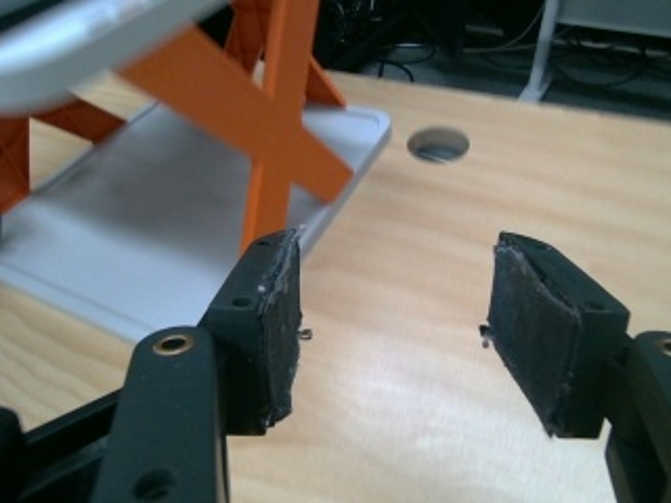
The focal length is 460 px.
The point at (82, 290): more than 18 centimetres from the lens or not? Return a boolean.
true

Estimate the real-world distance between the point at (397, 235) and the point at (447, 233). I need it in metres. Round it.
0.03 metres

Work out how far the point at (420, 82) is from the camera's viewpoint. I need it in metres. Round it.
1.70 metres

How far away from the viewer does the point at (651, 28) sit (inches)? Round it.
51 inches

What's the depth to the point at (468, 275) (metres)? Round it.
0.28 metres

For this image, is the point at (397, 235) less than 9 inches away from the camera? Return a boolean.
false

